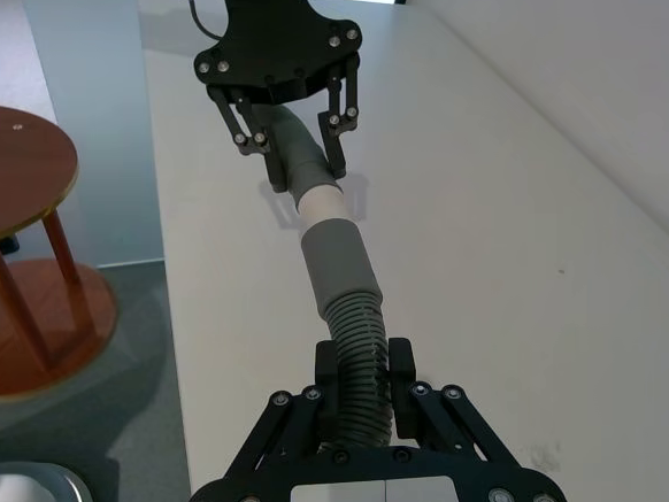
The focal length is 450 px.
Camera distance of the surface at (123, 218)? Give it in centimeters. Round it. 123 cm
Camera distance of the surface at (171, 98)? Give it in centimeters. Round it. 52 cm
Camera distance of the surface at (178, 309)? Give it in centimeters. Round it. 34 cm
